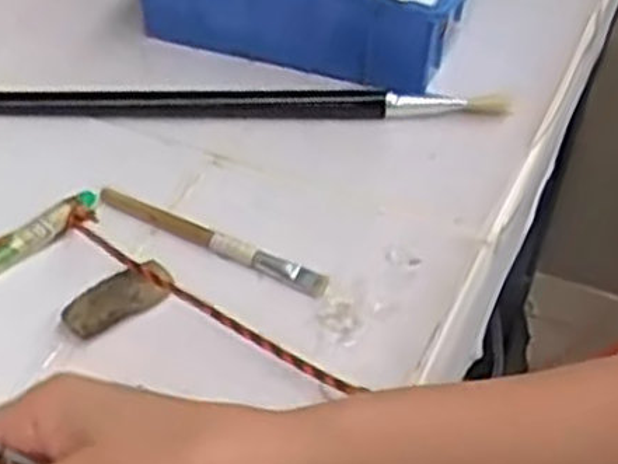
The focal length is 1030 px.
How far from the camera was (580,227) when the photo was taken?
100.2 cm

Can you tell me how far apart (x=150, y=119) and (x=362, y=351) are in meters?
0.20

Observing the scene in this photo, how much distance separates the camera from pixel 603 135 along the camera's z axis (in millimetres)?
893

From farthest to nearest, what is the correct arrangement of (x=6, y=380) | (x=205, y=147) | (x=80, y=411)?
(x=205, y=147) > (x=6, y=380) > (x=80, y=411)

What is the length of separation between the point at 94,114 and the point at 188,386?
197mm

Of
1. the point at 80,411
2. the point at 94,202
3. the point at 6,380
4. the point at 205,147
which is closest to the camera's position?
the point at 80,411

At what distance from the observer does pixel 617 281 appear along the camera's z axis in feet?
3.48

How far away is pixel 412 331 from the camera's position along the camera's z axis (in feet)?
1.57

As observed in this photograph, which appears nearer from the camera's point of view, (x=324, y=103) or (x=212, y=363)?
(x=212, y=363)

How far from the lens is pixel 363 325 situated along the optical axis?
0.48 metres

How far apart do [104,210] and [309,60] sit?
18.2cm

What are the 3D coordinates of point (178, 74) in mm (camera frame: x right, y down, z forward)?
(-82, -99, 664)

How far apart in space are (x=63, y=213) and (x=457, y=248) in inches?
7.71

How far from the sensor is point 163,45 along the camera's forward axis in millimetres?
672

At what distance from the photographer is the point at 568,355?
1.11 metres

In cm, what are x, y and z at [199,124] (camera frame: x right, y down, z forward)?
(-6.2, -6.1, 59.3)

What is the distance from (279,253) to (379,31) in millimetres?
162

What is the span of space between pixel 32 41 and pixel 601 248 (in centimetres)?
59.2

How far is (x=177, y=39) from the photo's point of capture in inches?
26.40

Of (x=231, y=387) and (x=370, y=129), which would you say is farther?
(x=370, y=129)

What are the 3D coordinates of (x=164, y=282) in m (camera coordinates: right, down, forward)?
(-0.067, 0.024, 0.484)

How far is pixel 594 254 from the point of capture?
3.385 feet

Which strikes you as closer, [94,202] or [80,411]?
[80,411]
